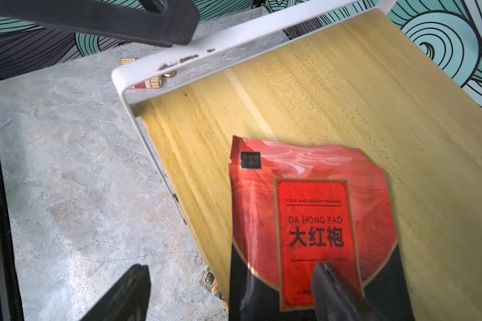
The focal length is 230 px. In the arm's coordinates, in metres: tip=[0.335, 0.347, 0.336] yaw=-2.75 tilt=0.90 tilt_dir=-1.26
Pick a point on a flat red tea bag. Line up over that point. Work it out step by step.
Flat red tea bag: at (313, 213)
Spot straight below the gripper: (227, 276)
Offset right in the picture ≈ 0.036 m
Offset up in the picture ≈ 0.023 m
Picture right, in the arm's axes = (cos(yaw), sin(yaw)) = (cos(-2.75), sin(-2.75)) = (-0.924, -0.382)
Picture up, in the arm's axes = (-sin(yaw), cos(yaw)) = (0.382, -0.924)
Move = offset right · picture right + offset up · picture up = 0.036 · (-0.924, -0.382) + 0.023 · (0.382, -0.924) = (-0.024, -0.035) m
New position = tip + move = (0.335, 0.347) + (-0.024, -0.035) = (0.311, 0.312) m
Distance to move = √((-0.024)² + (-0.035)²) = 0.042 m
Lined up already (within 0.02 m)? 0.042 ≥ 0.02, so no
